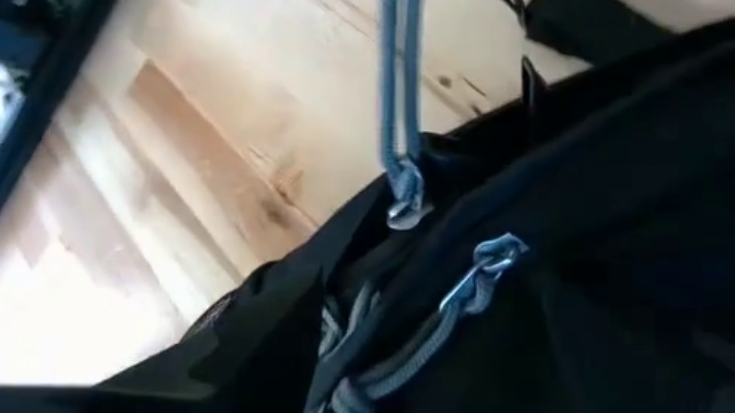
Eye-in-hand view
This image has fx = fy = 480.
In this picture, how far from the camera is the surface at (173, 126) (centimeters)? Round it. 30 centimeters
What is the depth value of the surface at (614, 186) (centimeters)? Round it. 13 centimeters
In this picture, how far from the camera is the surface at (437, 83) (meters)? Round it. 0.21 meters
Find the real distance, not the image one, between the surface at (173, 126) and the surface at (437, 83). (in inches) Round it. 7 inches
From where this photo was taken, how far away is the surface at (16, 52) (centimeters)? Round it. 34 centimeters
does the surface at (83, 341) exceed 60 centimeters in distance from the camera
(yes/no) no
